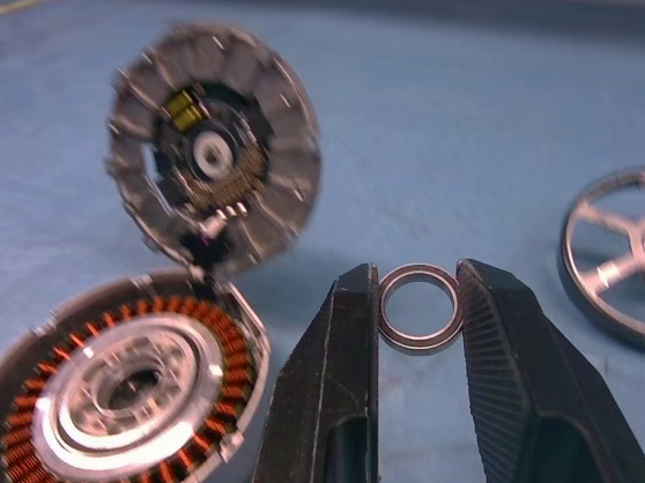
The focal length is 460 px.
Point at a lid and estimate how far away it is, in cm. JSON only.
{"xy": [214, 160], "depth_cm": 16.8}
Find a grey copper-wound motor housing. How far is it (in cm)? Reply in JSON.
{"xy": [132, 399], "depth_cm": 14.9}
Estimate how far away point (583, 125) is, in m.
0.29
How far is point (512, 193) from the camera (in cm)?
24.4
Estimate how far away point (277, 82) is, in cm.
15.4
